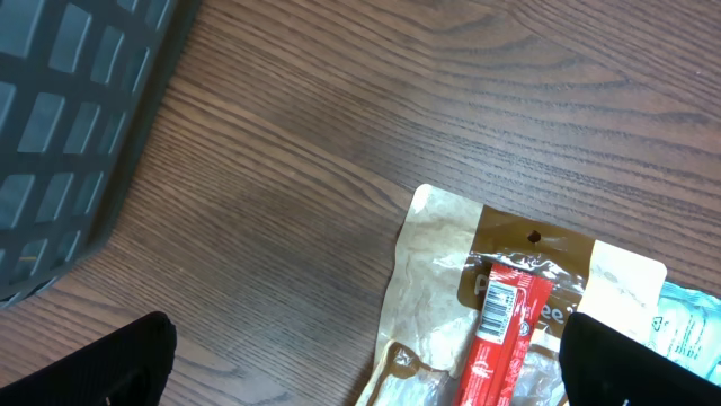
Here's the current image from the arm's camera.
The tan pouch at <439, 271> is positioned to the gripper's right.
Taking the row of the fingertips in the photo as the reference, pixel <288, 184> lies above it.
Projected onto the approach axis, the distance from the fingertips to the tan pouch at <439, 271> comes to 121 millimetres.
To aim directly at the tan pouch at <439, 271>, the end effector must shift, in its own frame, down.
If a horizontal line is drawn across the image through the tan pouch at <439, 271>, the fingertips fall below it.
